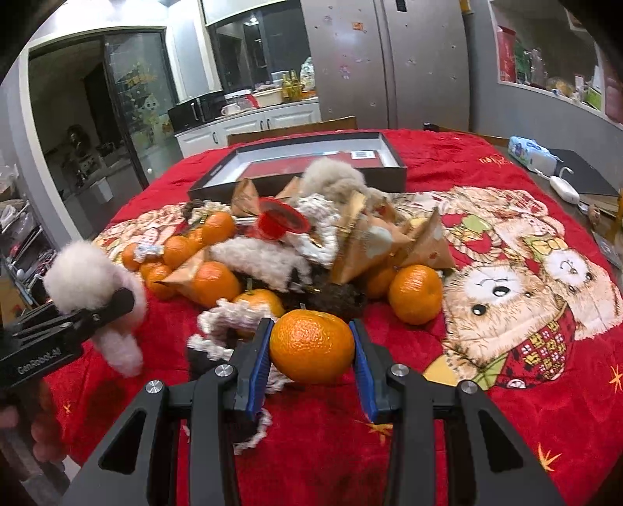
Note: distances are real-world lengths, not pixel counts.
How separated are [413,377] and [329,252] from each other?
10.9cm

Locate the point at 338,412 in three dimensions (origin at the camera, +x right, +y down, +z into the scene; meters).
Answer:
(0.017, 0.086, 0.121)

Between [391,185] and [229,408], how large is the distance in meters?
0.29

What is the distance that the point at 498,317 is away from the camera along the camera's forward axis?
139 mm

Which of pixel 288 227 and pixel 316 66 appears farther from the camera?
pixel 316 66

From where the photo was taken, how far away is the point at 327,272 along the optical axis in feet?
0.52

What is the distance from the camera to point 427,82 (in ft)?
2.95

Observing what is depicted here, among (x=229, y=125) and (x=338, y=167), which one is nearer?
(x=338, y=167)

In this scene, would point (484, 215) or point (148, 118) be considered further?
point (148, 118)

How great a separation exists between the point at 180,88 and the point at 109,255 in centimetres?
236.2

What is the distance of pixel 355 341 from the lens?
0.10 meters

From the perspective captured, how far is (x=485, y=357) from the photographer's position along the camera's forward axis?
122 mm

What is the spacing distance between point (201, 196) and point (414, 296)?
0.31m

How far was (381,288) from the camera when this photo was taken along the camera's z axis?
165 millimetres

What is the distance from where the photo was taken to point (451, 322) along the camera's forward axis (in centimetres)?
15.0

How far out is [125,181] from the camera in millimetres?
1821

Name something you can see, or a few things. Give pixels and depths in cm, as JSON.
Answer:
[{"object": "mandarin", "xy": [312, 344], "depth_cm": 9.2}, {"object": "open dark box", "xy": [393, 167], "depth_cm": 26.2}]

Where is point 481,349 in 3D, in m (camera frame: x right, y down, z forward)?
(0.118, 0.059, 0.127)
